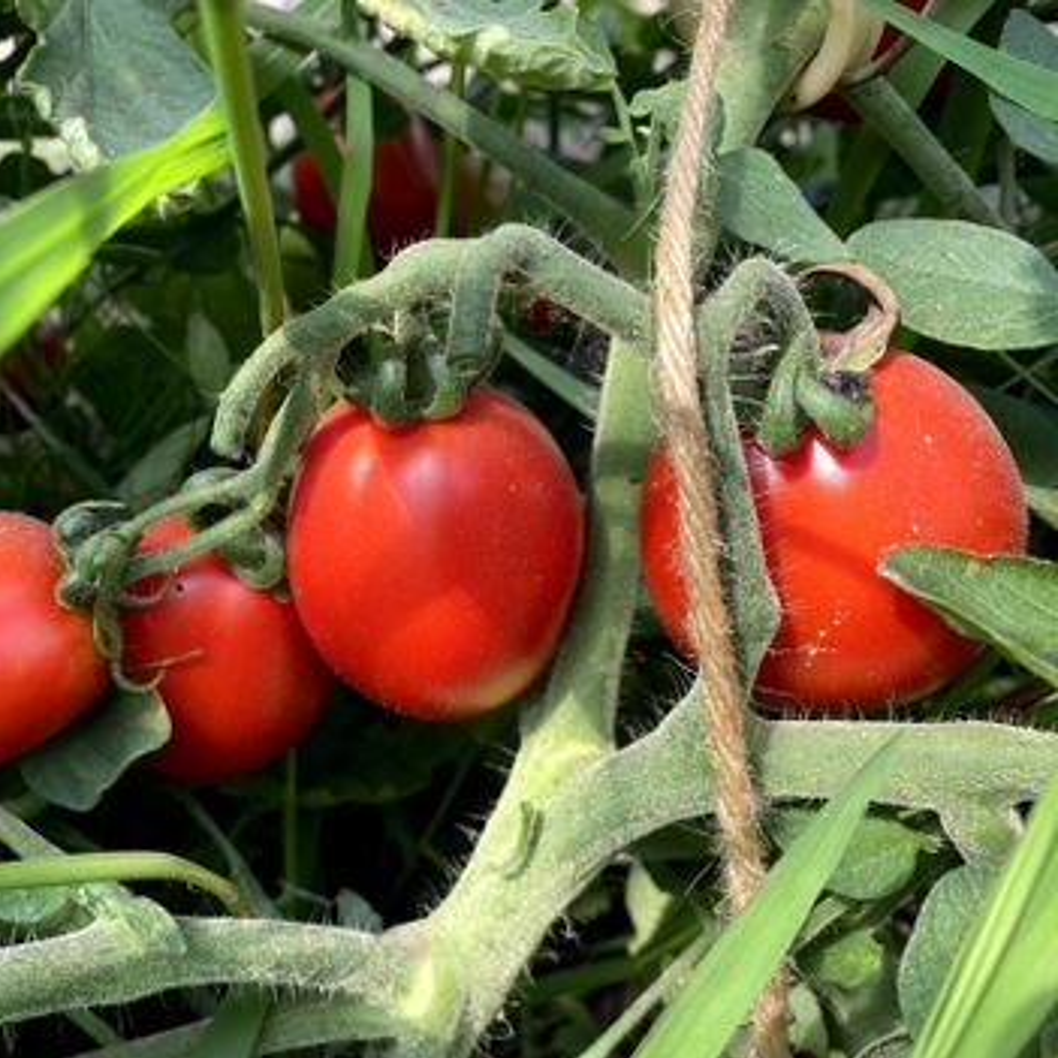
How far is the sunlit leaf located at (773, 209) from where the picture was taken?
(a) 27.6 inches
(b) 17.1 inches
(b) 17.1 inches

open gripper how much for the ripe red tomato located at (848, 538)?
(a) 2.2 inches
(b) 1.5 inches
(a) 2.2 inches

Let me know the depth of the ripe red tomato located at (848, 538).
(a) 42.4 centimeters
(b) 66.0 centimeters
(a) 42.4 centimeters

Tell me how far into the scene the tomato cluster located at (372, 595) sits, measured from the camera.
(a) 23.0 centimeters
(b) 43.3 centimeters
(b) 43.3 centimeters

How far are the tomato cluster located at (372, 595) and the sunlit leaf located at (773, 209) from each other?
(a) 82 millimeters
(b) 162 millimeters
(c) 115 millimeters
(a) 82 millimeters

